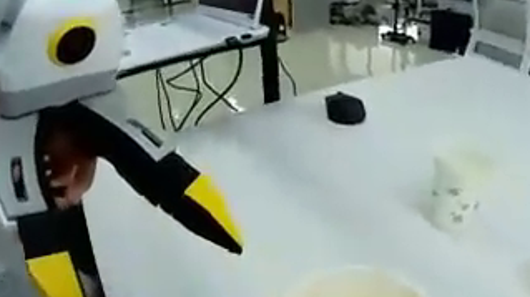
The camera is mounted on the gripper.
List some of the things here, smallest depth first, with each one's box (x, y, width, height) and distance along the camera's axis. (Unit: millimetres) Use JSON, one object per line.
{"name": "white paper cup", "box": [429, 148, 66, 86], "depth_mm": 305}
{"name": "black computer mouse", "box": [326, 91, 40, 35], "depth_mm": 578}

